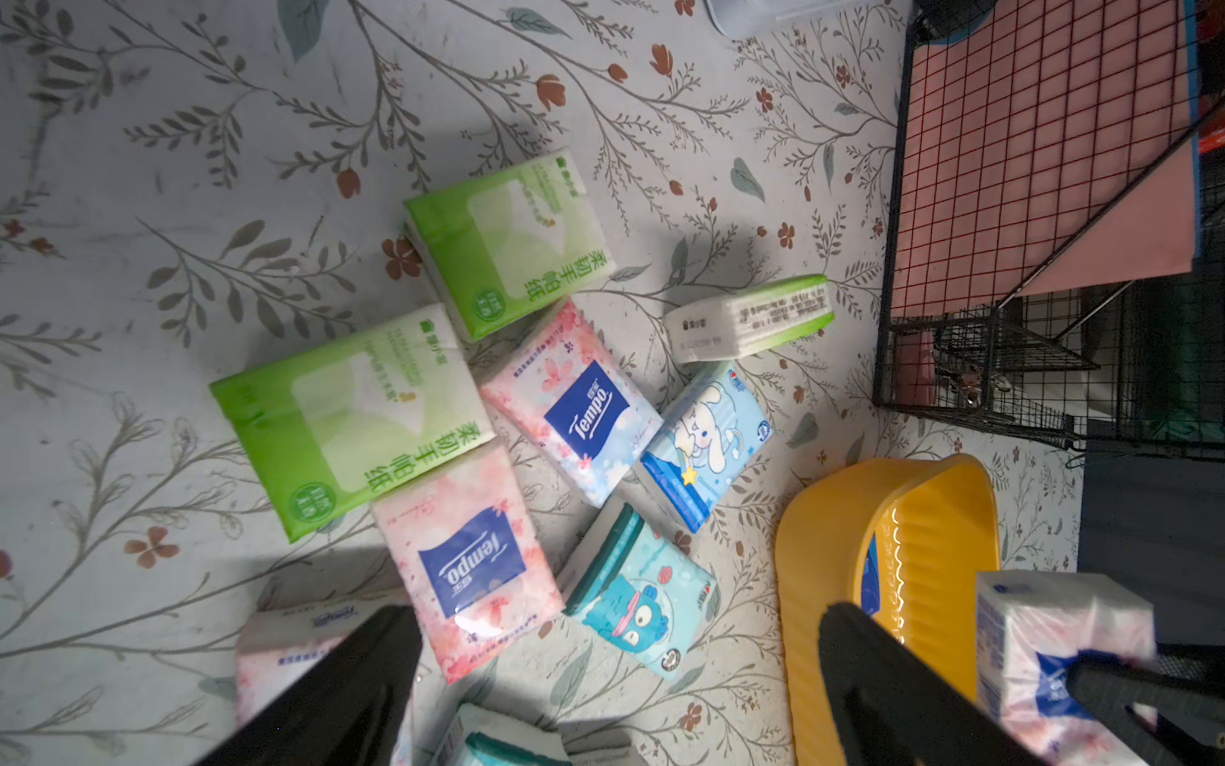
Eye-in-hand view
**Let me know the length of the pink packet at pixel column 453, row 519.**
around 7.2 cm

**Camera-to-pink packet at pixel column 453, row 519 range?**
The camera is 15.9 cm from the pink packet at pixel column 453, row 519.

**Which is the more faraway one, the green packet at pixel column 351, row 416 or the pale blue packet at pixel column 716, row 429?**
I'd go with the pale blue packet.

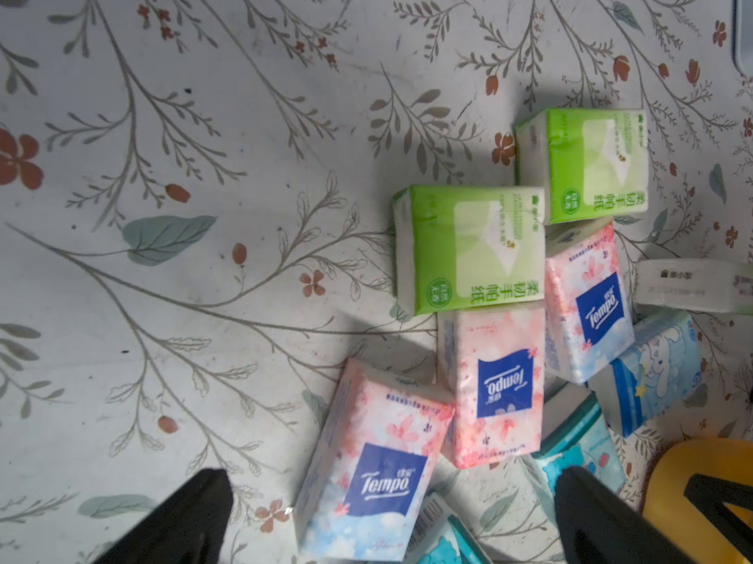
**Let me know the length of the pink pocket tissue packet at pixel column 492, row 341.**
around 7.2 cm

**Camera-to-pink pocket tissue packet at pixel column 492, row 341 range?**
The camera is 16.4 cm from the pink pocket tissue packet at pixel column 492, row 341.

